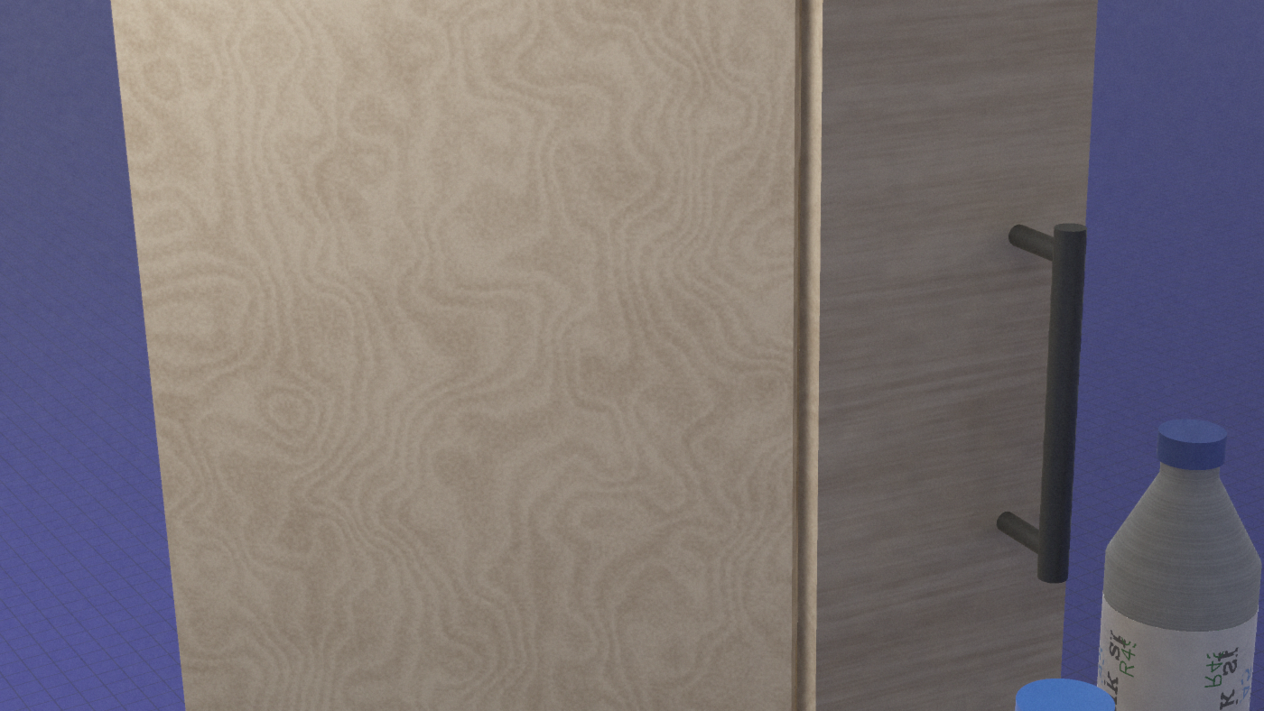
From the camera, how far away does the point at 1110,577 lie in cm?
91.2

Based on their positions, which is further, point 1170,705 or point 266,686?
point 1170,705

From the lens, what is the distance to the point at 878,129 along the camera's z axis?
664mm

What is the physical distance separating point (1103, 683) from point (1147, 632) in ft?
0.15

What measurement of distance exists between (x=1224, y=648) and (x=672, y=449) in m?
0.33

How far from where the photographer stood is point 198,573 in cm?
75.1

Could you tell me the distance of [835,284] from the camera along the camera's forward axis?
0.68 metres

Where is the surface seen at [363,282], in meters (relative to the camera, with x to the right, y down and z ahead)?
(-0.095, -0.026, 0.702)

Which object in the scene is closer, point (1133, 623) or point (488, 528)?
point (488, 528)

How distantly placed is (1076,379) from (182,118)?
1.060 ft

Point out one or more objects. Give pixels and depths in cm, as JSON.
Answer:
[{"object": "bottle", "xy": [1181, 586], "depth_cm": 88.4}]

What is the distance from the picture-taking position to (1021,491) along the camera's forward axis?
2.412ft

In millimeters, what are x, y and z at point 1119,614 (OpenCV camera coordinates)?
(223, 119, 908)

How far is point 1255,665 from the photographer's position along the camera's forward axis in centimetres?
111.5

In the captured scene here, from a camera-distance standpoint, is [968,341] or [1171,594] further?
[1171,594]

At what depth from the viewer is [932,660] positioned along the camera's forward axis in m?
0.74

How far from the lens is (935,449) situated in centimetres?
71.3

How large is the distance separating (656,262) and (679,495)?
0.09 m
